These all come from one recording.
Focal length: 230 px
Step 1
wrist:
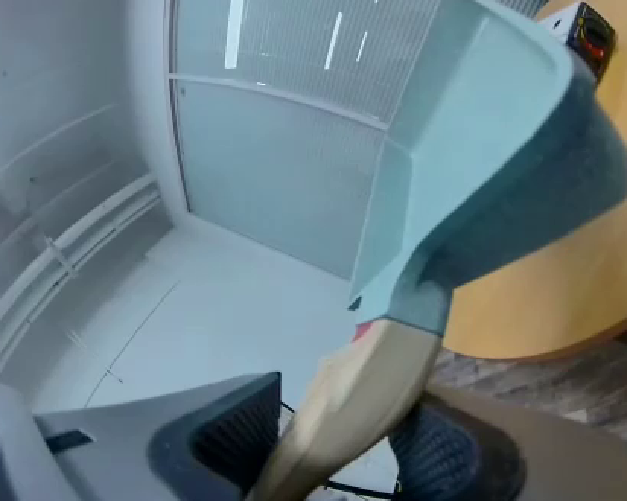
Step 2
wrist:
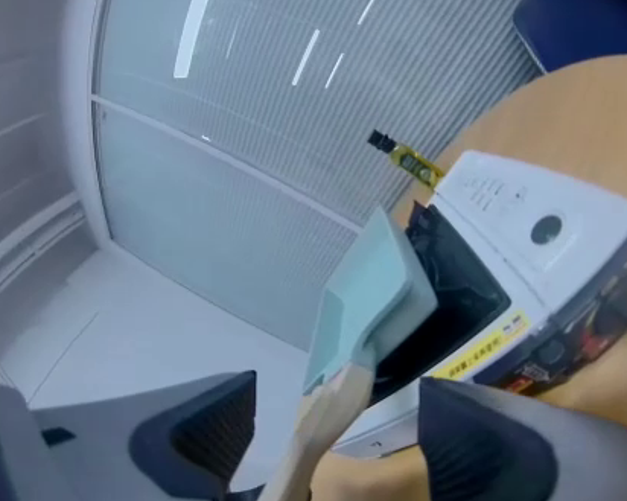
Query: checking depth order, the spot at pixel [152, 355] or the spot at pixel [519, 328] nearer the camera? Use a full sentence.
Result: In the depth comparison of the spot at pixel [152, 355] and the spot at pixel [519, 328], the closer one is the spot at pixel [519, 328].
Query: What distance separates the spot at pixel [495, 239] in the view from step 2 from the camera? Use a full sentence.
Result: The spot at pixel [495, 239] in the view from step 2 has a depth from the camera of 144 millimetres.
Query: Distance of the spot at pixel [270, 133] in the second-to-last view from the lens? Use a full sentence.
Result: The camera sees the spot at pixel [270, 133] in the second-to-last view at a depth of 1172 millimetres.
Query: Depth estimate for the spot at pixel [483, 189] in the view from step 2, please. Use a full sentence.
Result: The camera sees the spot at pixel [483, 189] in the view from step 2 at a depth of 186 millimetres.
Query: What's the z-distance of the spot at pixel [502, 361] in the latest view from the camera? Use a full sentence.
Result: The distance between the lens and the spot at pixel [502, 361] in the latest view is 97 millimetres.
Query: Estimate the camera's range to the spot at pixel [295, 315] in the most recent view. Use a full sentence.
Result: Along the camera's viewing axis, the spot at pixel [295, 315] in the most recent view is 1377 millimetres out.
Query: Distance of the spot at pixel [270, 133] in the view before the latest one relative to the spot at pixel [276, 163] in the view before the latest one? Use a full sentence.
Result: A string stretched from the spot at pixel [276, 163] in the view before the latest one to the spot at pixel [270, 133] in the view before the latest one would measure 175 millimetres.
